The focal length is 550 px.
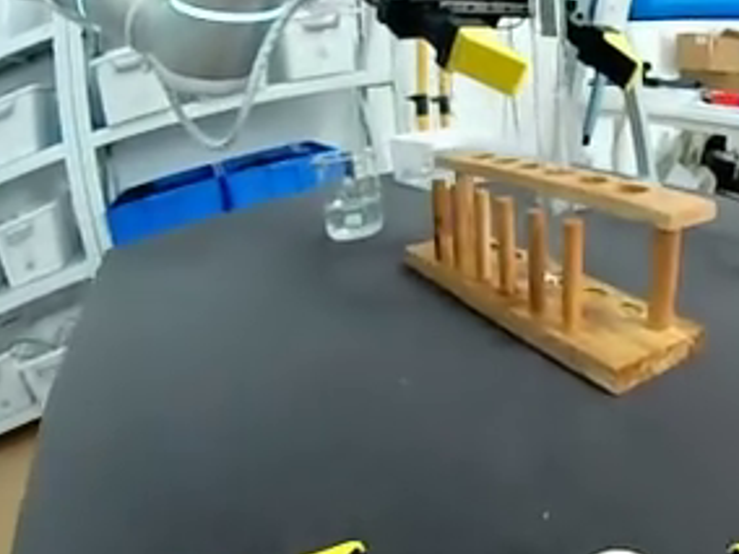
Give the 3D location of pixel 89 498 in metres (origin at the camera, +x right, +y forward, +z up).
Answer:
(-0.148, 0.233, -0.097)

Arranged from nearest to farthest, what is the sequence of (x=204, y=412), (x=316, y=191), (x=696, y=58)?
(x=204, y=412)
(x=316, y=191)
(x=696, y=58)

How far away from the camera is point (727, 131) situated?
1730mm

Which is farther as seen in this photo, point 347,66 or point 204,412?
point 347,66

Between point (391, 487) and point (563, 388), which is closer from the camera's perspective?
point (391, 487)

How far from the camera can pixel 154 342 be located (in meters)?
0.396

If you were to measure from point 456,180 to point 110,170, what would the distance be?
2.220 metres

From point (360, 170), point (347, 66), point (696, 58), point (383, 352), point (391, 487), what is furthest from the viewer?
point (696, 58)

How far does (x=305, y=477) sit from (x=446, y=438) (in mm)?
64

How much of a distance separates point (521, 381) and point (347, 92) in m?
2.389

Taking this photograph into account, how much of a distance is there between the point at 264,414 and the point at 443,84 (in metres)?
2.109

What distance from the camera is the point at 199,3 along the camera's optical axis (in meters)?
0.389

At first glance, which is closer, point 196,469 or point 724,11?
point 196,469

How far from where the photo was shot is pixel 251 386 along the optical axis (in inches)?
12.05

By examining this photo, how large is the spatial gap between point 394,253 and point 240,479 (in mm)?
289

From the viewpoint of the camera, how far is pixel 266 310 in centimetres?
41.0

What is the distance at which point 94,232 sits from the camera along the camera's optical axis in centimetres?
175.2

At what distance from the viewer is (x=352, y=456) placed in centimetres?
23.0

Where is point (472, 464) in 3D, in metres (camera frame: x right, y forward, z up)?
(0.040, 0.209, -0.075)

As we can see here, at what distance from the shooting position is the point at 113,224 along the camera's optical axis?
173.2cm

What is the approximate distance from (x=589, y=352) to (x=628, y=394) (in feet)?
0.092

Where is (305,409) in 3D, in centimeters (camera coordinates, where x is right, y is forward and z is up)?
(-3.4, 27.3, -6.5)

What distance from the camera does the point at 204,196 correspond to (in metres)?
1.799
